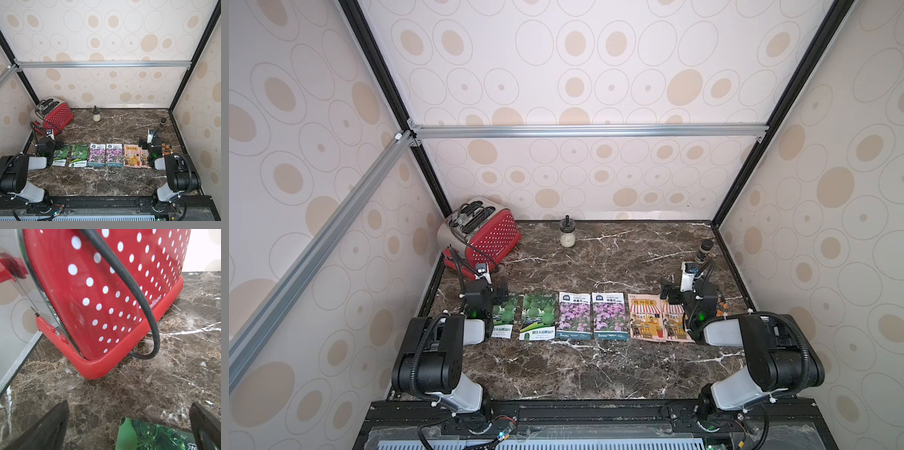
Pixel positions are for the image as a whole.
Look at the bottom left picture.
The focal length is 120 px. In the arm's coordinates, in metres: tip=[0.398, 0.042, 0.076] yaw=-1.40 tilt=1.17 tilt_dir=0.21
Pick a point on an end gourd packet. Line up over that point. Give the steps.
End gourd packet: at (153, 436)
Where the gripper would land: (132, 423)
Error right in the image ≈ 0.022 m
Error up in the image ≈ -0.012 m
Image right, in the arm's axes = (cos(yaw), sin(yaw)) = (cos(-1.40), sin(-1.40)) = (0.170, -0.985)
Image up, in the arm's axes = (-sin(yaw), cos(yaw)) = (0.985, 0.170)
Move = error right · image right + error up · image up = 0.022 · (0.170, -0.985) + (-0.012) · (0.985, 0.170) = (-0.008, -0.024) m
Goal = tip + move = (0.398, 0.042) + (-0.008, -0.024) = (0.390, 0.018) m
Length of the move = √((-0.008)² + (-0.024)²) = 0.025 m
Lined up before the move (within 0.02 m)? 0.025 ≥ 0.02, so no
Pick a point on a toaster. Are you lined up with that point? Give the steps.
Toaster: at (105, 295)
Where the gripper would land: (132, 423)
Error right in the image ≈ -0.016 m
Error up in the image ≈ 0.078 m
Image right, in the arm's axes = (cos(yaw), sin(yaw)) = (cos(-1.40), sin(-1.40)) = (0.170, -0.985)
Image up, in the arm's axes = (-sin(yaw), cos(yaw)) = (0.985, 0.170)
Move = error right · image right + error up · image up = -0.016 · (0.170, -0.985) + 0.078 · (0.985, 0.170) = (0.074, 0.029) m
Goal = tip + move = (0.398, 0.042) + (0.074, 0.029) = (0.472, 0.071) m
Length of the move = √(0.074² + 0.029²) = 0.079 m
Lined up (within 0.02 m)? 0.079 ≥ 0.02, so no
